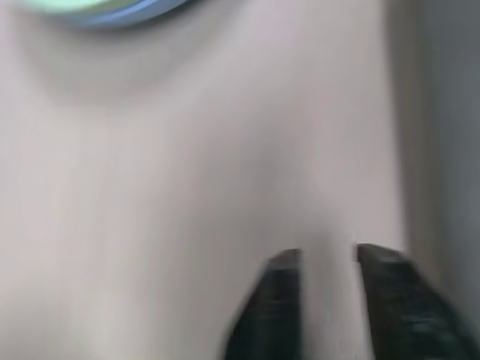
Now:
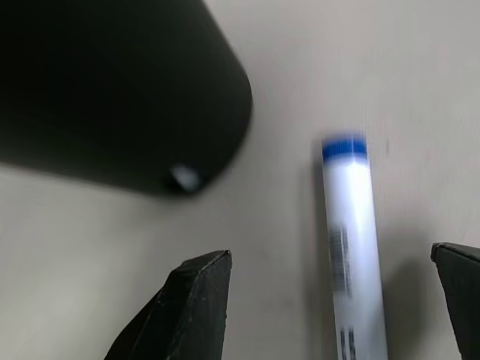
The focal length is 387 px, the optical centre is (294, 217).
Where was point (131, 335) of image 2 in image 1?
on the gripper
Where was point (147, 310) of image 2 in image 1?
on the gripper
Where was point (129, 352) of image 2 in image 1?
on the gripper
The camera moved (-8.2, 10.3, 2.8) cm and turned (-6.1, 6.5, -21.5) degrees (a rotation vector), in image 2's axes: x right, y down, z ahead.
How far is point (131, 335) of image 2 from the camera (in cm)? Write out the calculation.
Same point in image 1: it moves with the camera, so can't triangulate
Depth by eye ≈ 6.6 cm
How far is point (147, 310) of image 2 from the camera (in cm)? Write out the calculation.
Same point in image 1: it moves with the camera, so can't triangulate
Depth by eye ≈ 7.0 cm
